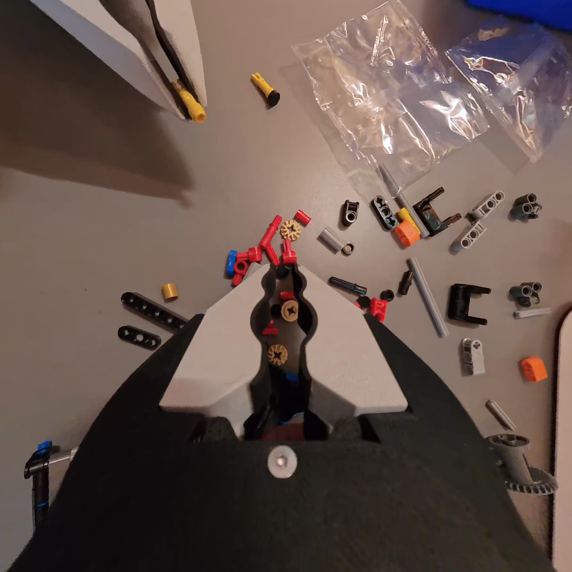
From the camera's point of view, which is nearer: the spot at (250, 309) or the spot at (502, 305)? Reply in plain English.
The spot at (250, 309) is closer to the camera.

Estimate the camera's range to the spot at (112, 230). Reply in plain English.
About 14.7 centimetres from the camera.

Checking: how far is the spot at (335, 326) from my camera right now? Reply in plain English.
8.9 centimetres or so.

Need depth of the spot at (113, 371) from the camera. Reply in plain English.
Roughly 14.2 centimetres from the viewpoint.

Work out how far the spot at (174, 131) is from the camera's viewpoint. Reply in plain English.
It's about 15.4 centimetres away.

